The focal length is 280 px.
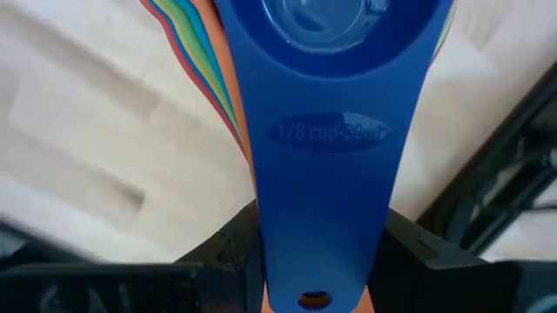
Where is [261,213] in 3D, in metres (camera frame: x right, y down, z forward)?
(-0.005, 0.014, 0.069)

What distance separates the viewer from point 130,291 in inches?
1.40

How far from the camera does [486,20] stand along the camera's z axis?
0.802ft

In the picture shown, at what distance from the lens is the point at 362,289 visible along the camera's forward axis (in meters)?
0.088

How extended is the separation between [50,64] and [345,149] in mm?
276

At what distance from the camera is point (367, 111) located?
0.178 feet

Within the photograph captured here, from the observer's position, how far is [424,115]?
266 millimetres

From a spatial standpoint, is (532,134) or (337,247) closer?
(337,247)

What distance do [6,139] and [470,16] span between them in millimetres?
420

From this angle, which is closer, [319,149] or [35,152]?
[319,149]

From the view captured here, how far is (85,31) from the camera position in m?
0.225

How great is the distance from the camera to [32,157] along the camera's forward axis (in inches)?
9.91

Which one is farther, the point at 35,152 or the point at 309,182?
the point at 35,152

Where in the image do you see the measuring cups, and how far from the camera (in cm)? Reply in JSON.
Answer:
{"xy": [322, 130], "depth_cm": 5.6}

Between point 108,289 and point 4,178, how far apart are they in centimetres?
31.8

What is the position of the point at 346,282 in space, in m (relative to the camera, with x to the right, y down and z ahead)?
(0.020, 0.037, 0.085)

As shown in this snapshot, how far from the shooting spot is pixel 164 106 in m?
0.247

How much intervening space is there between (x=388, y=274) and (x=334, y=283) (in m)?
0.019
